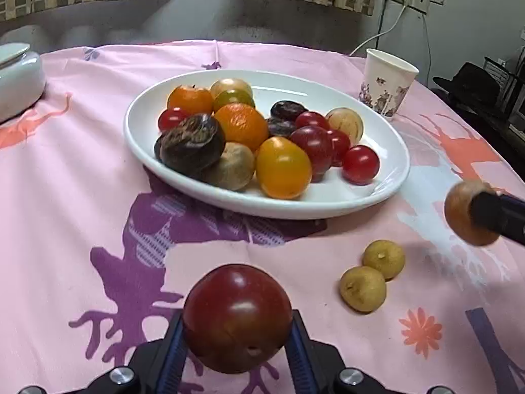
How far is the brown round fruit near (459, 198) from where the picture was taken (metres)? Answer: Seen from the camera, the brown round fruit near (459, 198) lies at a depth of 0.137 m.
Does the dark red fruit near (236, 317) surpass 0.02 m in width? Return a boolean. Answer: True
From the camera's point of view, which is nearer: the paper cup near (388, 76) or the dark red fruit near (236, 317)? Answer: When the paper cup near (388, 76) and the dark red fruit near (236, 317) are compared by distance to the camera, the closer is the dark red fruit.
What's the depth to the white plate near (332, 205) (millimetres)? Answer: Relative to the camera, the white plate near (332, 205) sits at a depth of 179 mm.
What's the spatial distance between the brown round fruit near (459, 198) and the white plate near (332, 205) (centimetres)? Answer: The distance of the brown round fruit near (459, 198) from the white plate near (332, 205) is about 7.7 cm.
